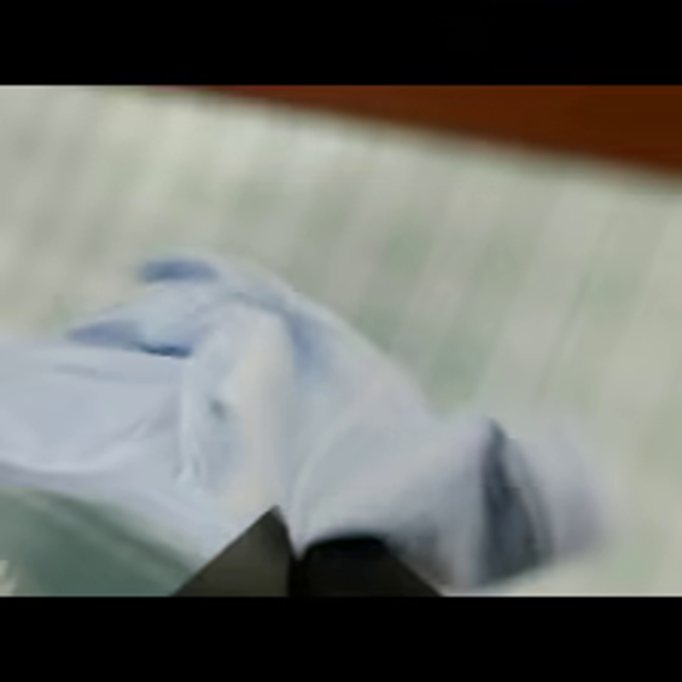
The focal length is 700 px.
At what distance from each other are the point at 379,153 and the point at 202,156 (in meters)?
0.18

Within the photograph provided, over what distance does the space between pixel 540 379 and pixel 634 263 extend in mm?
102

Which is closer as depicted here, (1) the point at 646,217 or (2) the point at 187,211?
(1) the point at 646,217

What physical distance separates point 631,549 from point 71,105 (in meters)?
0.68

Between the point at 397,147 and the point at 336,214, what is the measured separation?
0.07m

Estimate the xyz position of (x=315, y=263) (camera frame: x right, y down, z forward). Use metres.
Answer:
(0.016, -0.098, 0.590)

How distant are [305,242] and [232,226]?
0.250 feet

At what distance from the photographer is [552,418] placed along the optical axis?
49.4 cm

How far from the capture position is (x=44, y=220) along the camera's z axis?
2.372 ft

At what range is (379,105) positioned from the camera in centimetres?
60.2

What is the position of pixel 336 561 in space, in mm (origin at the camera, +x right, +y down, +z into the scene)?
(9, 39, 149)

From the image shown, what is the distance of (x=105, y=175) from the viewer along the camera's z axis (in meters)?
0.71

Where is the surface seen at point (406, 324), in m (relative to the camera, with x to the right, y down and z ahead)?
(0.087, -0.043, 0.548)

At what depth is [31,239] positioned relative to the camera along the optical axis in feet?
2.37

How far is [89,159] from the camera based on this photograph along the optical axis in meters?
0.72

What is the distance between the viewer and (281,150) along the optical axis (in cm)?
63.2

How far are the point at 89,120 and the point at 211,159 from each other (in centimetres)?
16.9

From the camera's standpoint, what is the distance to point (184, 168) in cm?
66.9

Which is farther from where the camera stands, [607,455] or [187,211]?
[187,211]

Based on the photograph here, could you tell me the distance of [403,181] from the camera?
0.57 meters

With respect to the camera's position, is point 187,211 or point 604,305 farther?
point 187,211
